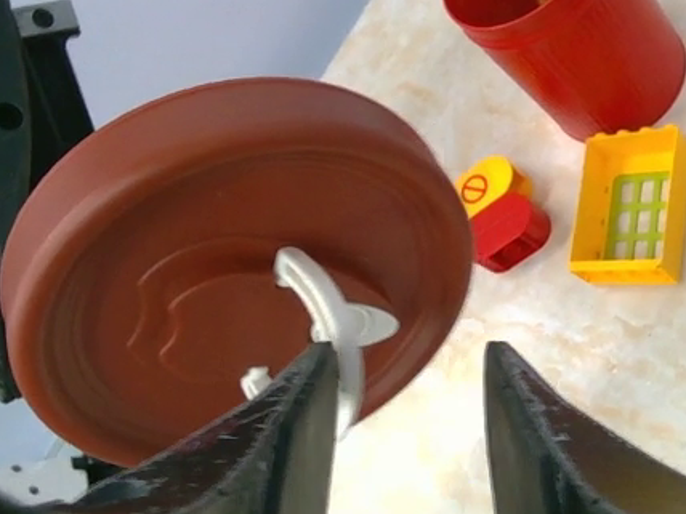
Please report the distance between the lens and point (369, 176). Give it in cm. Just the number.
15.5
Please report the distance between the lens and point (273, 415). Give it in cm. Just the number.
9.9
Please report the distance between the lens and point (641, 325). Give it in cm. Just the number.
42.8
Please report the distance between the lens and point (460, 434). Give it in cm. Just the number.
49.8
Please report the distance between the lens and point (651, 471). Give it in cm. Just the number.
7.6
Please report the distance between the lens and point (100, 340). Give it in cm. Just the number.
15.7
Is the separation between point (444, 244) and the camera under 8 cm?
No
